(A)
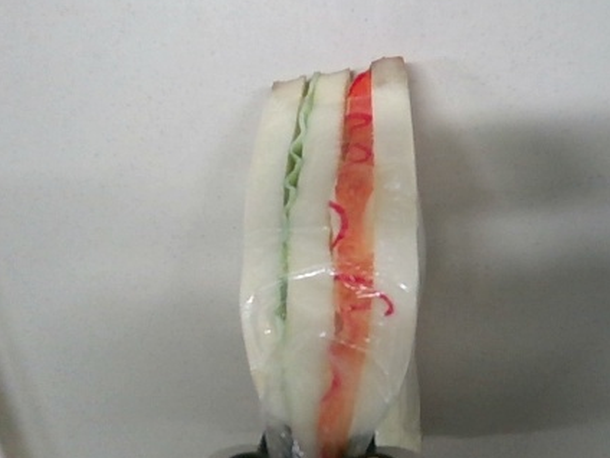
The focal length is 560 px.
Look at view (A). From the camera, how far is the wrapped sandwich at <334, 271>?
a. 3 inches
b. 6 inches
b
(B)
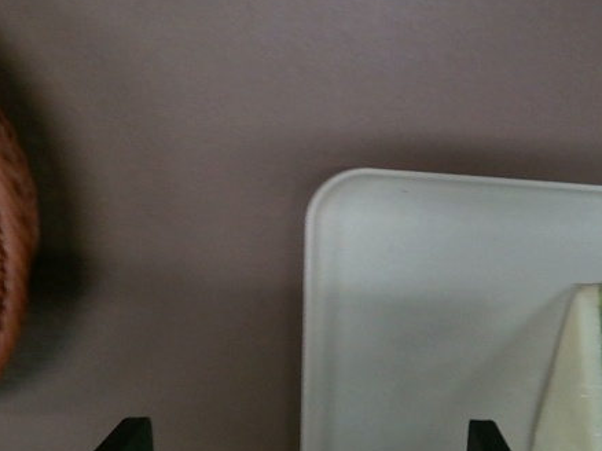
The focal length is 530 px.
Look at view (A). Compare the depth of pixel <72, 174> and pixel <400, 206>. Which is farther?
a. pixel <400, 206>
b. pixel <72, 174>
b
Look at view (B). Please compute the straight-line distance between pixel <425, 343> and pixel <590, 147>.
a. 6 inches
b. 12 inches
a
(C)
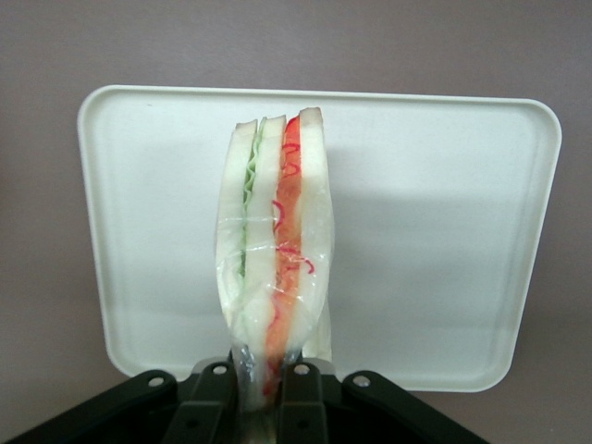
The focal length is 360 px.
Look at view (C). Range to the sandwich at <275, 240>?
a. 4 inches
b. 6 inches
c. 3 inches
b
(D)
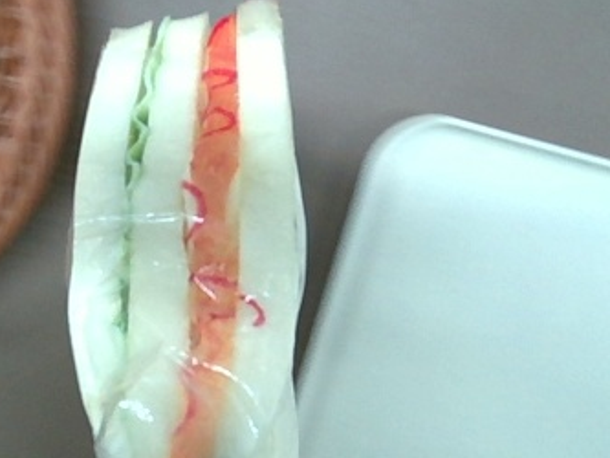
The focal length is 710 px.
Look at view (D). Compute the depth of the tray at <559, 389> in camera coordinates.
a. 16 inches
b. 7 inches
a
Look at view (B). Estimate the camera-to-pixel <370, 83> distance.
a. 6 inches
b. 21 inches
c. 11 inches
c
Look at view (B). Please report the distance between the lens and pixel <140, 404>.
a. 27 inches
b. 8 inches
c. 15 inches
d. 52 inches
c
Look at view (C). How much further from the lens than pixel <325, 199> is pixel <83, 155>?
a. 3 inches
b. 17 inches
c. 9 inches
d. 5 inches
d
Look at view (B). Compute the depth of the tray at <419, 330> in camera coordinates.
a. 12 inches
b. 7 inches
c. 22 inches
a
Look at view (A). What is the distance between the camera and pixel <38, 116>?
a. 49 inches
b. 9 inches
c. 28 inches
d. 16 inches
b
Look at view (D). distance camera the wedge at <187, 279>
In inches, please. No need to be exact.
6 inches
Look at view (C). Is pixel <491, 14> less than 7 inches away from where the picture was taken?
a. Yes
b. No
b
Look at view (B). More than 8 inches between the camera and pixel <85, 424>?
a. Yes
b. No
a
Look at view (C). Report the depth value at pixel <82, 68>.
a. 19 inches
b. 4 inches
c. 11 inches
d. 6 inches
c
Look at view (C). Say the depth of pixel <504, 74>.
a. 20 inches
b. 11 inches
b
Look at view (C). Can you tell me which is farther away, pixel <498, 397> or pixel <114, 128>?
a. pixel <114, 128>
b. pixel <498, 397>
b
